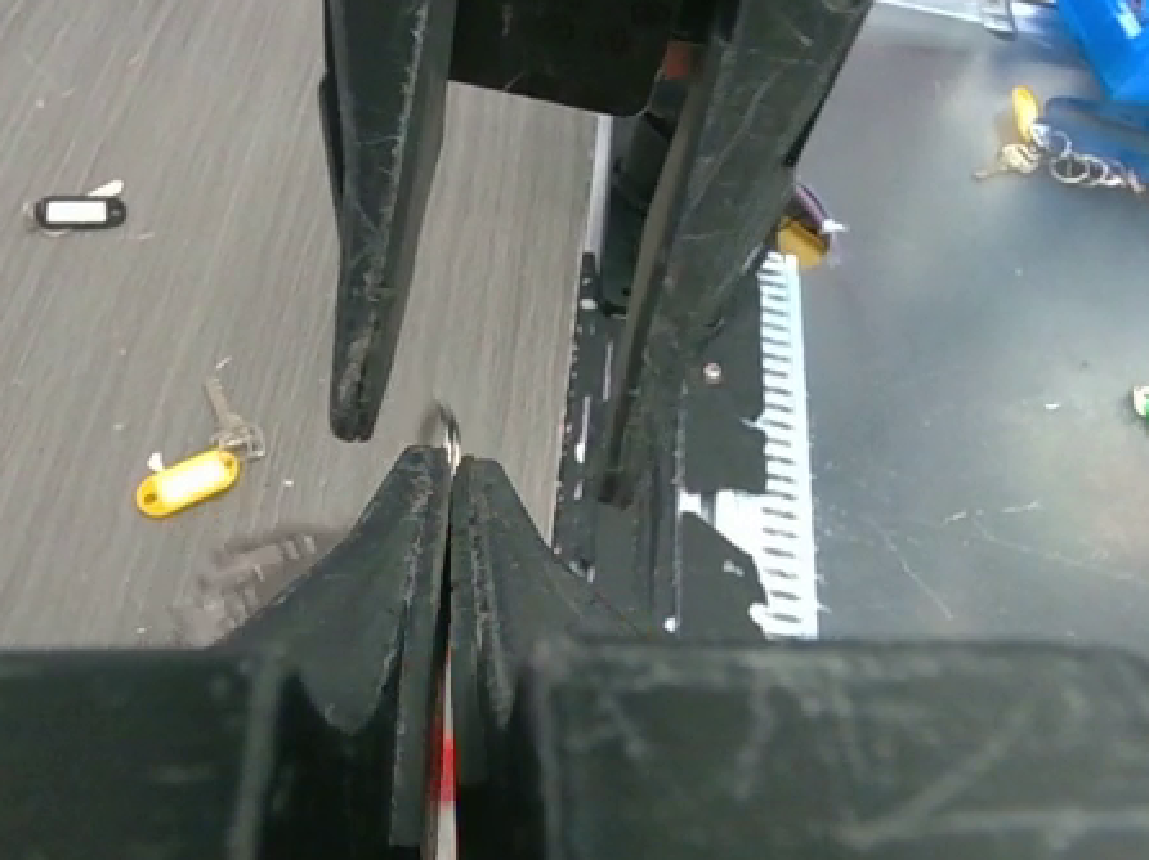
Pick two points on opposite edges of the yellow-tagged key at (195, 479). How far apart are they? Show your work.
Actual span ≈ 5.0 cm
Endpoints: (136, 504), (238, 461)
Span in the image = √((238 - 136)² + (504 - 461)²) = 111 px
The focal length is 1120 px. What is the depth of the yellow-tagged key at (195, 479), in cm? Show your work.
Depth = focal length · actual span / span in the image = 1120 · 5.0 / 111 = 50.5 cm
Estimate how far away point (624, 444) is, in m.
0.160
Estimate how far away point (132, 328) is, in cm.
57.1
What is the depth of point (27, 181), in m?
0.619
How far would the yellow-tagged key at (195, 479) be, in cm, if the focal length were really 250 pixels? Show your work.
Depth = focal length · actual span / span in the image = 250 · 5.0 / 111 = 11.3 cm
